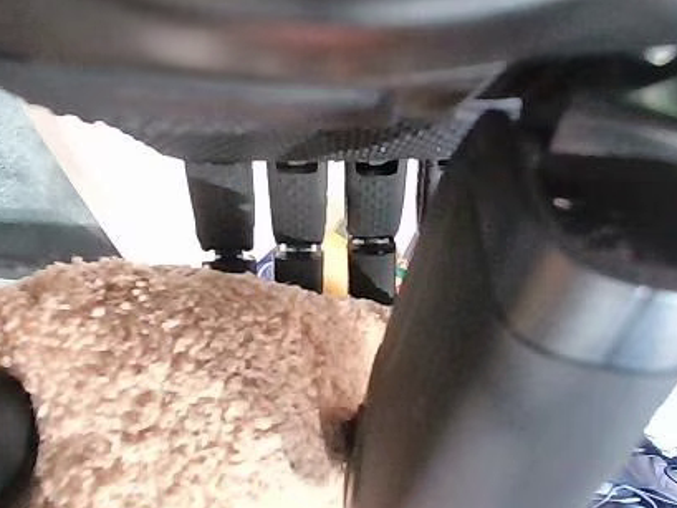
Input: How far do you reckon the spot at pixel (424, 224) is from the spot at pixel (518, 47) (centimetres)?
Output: approximately 2.5 cm
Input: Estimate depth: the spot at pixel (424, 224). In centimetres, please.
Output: approximately 7.4 cm
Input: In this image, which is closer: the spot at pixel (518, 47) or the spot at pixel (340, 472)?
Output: the spot at pixel (518, 47)
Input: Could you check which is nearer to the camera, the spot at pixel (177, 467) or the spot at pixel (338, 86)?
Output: the spot at pixel (338, 86)
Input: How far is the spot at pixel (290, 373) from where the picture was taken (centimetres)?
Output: approximately 10.1 cm
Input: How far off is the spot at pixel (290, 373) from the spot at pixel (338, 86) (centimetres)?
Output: approximately 5.9 cm
